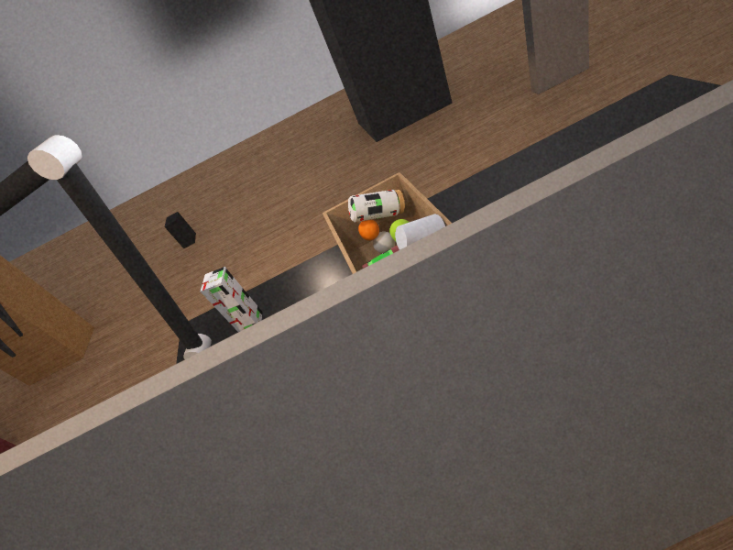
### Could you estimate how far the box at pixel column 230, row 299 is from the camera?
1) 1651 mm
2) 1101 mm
2) 1101 mm

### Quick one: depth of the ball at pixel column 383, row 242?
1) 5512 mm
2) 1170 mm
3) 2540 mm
2) 1170 mm

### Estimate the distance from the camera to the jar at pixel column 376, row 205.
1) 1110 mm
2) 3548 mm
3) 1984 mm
1) 1110 mm

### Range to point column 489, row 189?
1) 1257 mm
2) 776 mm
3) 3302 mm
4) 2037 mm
1) 1257 mm

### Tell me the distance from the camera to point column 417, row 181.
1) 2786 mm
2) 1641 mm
1) 2786 mm

